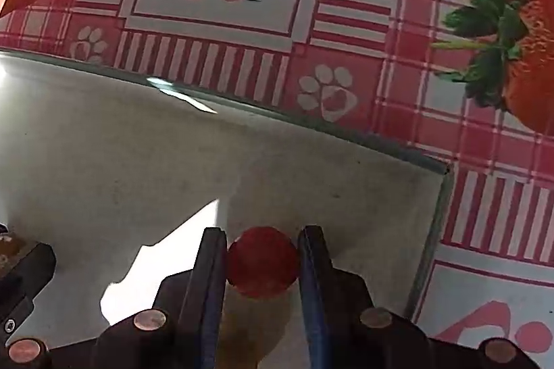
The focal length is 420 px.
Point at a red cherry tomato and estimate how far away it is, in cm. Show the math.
Position in the image: (263, 259)
Edges: (237, 290), (287, 236)
Span in the image = √((287 - 237)² + (290 - 236)²) = 74 px
Physical span ≈ 2.1 cm
Depth = focal length × physical span / span in the image = 420 × 2.1 / 74 = 11.9 cm
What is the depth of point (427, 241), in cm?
9.2
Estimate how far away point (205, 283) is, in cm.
9.0
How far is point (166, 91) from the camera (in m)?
0.12
